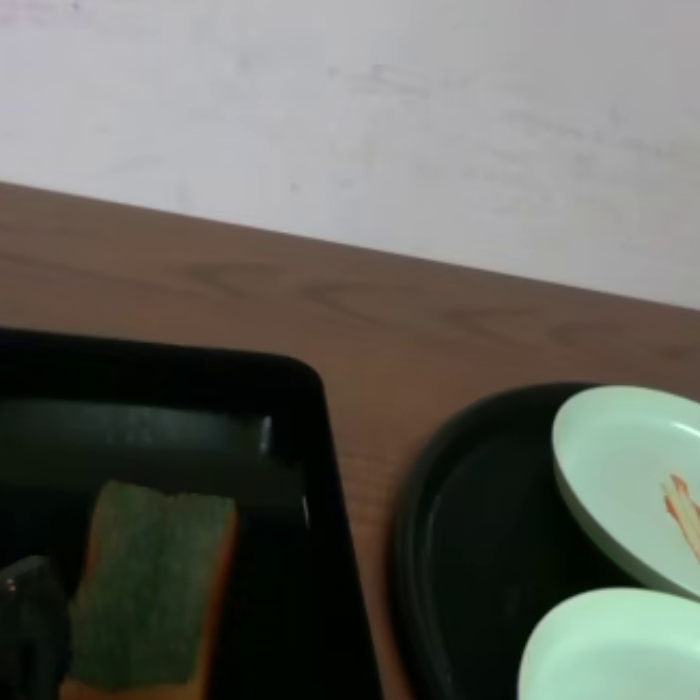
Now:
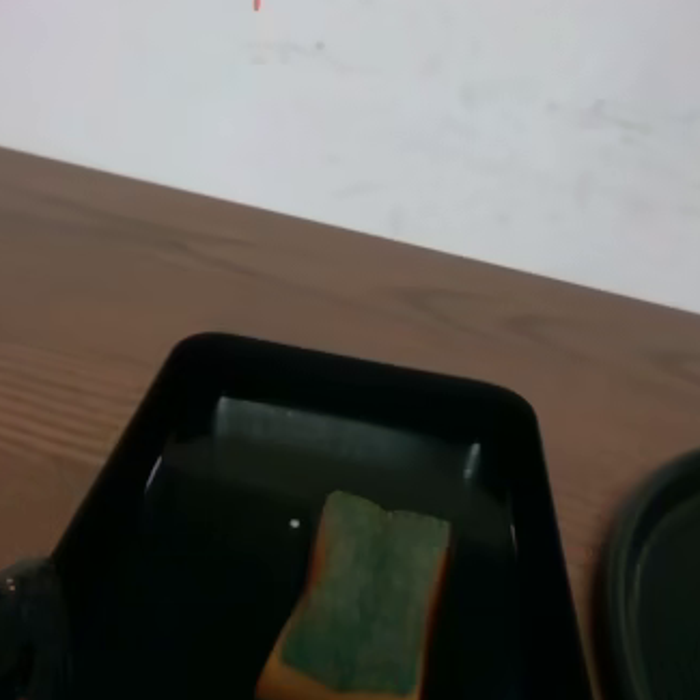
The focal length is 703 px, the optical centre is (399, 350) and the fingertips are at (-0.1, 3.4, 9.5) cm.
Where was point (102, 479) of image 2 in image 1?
out of view
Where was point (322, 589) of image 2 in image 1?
[92, 586]
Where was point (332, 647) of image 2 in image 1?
[106, 645]
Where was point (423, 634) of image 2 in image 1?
[206, 617]
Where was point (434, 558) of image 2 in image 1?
[216, 538]
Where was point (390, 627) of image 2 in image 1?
[169, 615]
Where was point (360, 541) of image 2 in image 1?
[136, 531]
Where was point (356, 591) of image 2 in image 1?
[131, 583]
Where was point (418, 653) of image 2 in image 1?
[201, 637]
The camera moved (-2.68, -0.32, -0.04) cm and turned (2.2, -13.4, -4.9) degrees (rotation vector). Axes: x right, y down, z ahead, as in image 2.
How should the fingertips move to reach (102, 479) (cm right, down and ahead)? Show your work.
Match in image 1: out of view, so can't triangulate
Depth ≈ 27.0 cm
Right of the camera = (x - centre x) * depth / focal length = (102 - 399) * 27.0 / 703 = -11.4 cm
Down from the camera = (y - centre y) * depth / focal length = (479 - 350) * 27.0 / 703 = 5.0 cm
From the fingertips = (right, down, depth) - fingertips = (-11.4, 5.0, 27.0) - (-0.1, 3.4, 9.5) = (-11.3, 1.6, 17.5) cm
Would the fingertips close on that exact spot? no
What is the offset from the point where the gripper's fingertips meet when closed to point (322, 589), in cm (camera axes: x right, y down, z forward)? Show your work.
Match in image 1: (92, 586)
Lens distortion: small
Corrected for the turn = (92, 586) rotated by (-2.2, 13.4, 4.9) degrees = (251, 579)
Disparity in x = 251 - 322 = -71 px
Pixels from centre = 251 - 399 = -148 px
Depth = (focal length * move right - pixels from centre * move ahead) / disparity = (703 * (-2.68) - (-148) * (-0.04)) / (-71) = (-1884.04 - 5.92) / (-71) = -1889.96 / (-71) = 26.6 cm
Right of the camera = (x - centre x) * depth / focal length = (322 - 399) * 26.6 / 703 = -2.9 cm
Down from the camera = (y - centre y) * depth / focal length = (589 - 350) * 26.6 / 703 = 9.0 cm
From the fingertips = (right, down, depth) - fingertips = (-2.9, 9.0, 26.6) - (-0.1, 3.4, 9.5) = (-2.8, 5.6, 17.1) cm
Would the fingertips close on that exact spot? no
